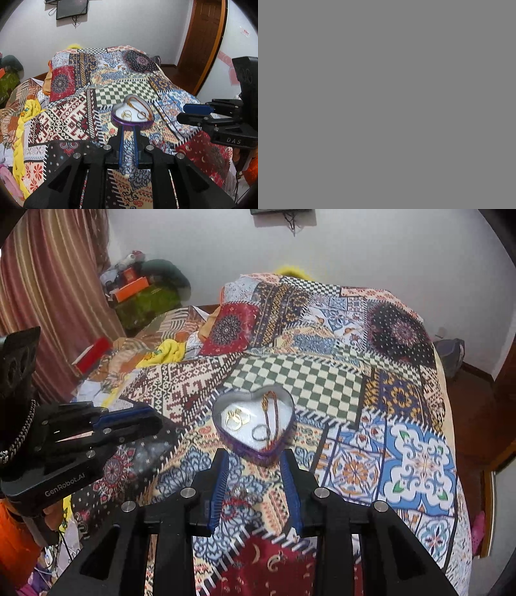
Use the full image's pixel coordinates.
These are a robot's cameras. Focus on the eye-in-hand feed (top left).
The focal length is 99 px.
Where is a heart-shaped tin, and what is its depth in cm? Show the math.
Location: (132, 110)
Endpoints: (110, 113), (152, 111)
Apparent size = √((152 - 110)² + (113 - 111)²) = 42 px
Real size ≈ 9.9 cm
Distance = focal length · real size / apparent size = 99 · 9.9 / 42 = 23.3 cm
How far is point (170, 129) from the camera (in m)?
0.23
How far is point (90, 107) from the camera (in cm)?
25.7
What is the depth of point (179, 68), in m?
1.91
